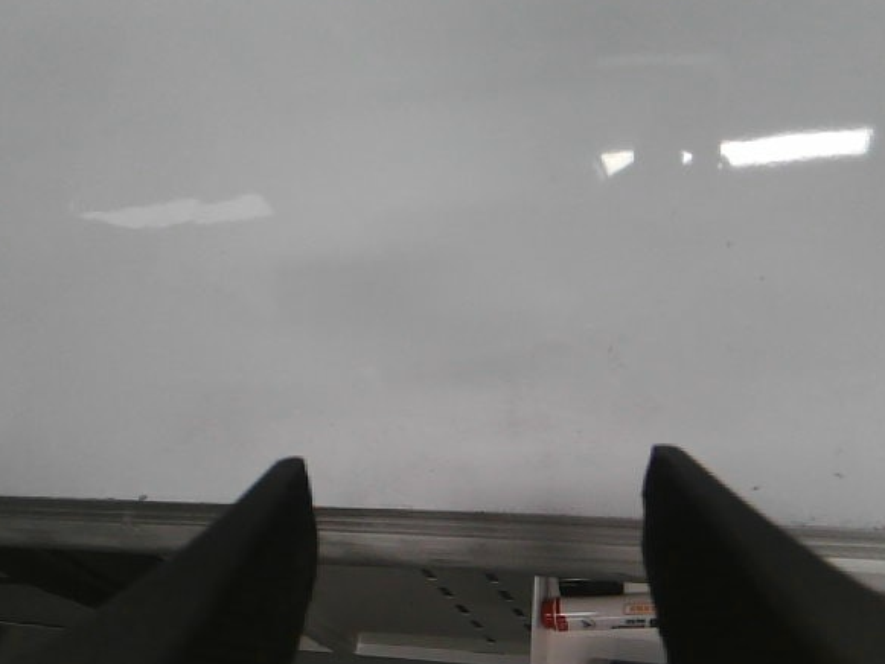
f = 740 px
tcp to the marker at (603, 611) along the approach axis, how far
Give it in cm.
19
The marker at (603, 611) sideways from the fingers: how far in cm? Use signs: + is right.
+6
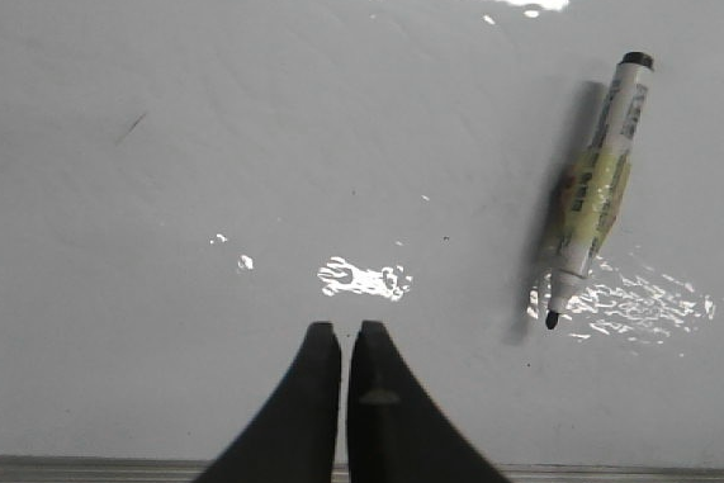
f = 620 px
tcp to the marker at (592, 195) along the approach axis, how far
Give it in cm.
15
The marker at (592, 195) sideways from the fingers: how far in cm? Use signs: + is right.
+11
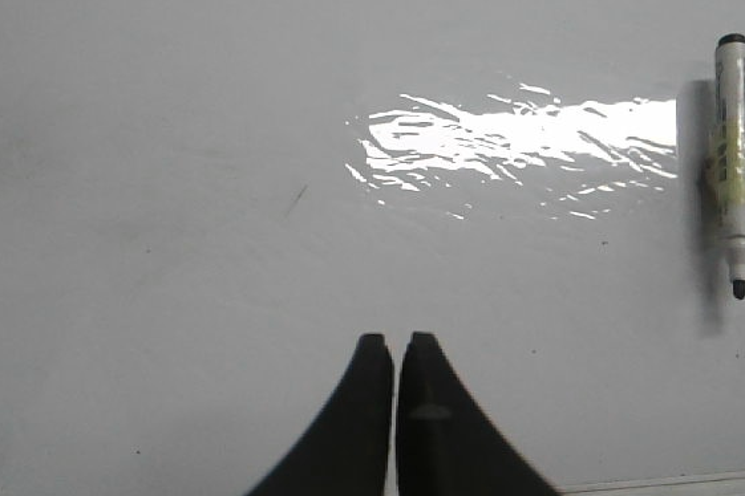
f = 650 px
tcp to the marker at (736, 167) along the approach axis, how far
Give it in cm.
17
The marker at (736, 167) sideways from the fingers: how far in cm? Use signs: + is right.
+15
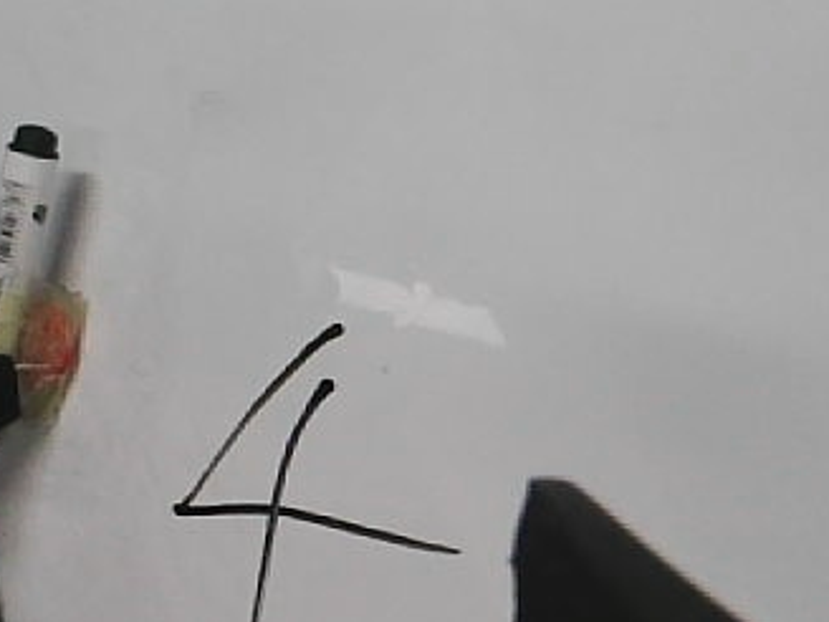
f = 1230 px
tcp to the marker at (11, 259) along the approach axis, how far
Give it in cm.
26
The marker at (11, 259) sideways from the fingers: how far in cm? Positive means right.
-7
